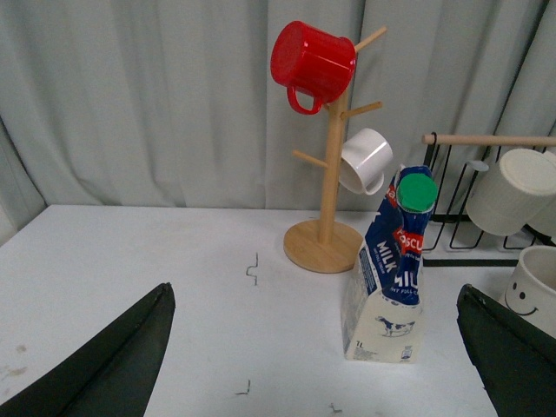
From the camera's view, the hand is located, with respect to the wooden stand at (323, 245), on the left.
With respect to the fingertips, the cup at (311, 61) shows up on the right side of the frame.
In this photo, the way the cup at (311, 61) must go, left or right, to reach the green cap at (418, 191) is right.
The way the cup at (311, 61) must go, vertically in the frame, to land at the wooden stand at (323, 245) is down.
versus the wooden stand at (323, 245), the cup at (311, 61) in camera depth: closer
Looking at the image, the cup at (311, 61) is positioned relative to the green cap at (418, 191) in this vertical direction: up.
